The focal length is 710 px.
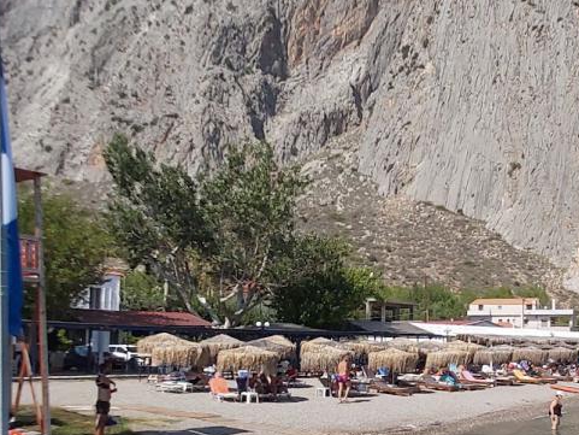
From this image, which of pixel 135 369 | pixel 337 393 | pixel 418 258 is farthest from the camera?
pixel 418 258

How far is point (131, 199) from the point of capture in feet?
125

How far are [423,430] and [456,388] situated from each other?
465 inches

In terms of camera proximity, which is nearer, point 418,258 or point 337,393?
point 337,393

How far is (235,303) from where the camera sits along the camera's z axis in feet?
127

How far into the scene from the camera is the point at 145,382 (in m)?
27.6

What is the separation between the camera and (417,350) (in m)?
31.8

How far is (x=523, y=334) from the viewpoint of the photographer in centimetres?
4345

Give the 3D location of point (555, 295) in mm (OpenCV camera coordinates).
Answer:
(28333, 8316, 72026)

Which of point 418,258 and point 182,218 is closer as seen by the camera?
point 182,218

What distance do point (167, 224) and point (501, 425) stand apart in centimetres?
2120

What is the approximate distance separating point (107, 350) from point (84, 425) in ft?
65.9

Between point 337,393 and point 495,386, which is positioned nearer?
point 337,393

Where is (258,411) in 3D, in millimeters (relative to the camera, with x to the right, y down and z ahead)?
(-876, 5831, 21011)

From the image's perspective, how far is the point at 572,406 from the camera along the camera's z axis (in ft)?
92.1

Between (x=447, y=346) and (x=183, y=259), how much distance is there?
48.2 ft

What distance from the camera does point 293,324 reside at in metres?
40.6

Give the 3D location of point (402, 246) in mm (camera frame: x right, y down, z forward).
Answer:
(12353, 3273, 75582)

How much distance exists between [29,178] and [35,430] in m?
5.58

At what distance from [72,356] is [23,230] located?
609 cm

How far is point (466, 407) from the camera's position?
965 inches

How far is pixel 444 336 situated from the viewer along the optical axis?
40867mm

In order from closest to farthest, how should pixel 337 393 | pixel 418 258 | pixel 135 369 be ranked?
1. pixel 337 393
2. pixel 135 369
3. pixel 418 258
